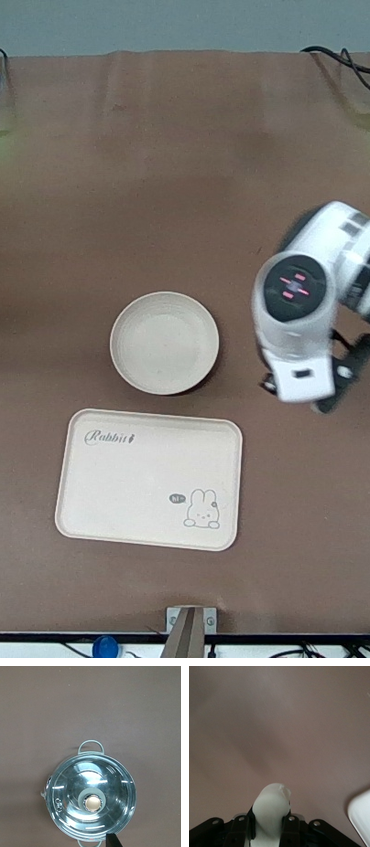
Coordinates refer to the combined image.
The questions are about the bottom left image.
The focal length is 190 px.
estimated width of the steel pot located at (91, 797): 0.242 m
range to the steel pot located at (91, 797): 0.455 m
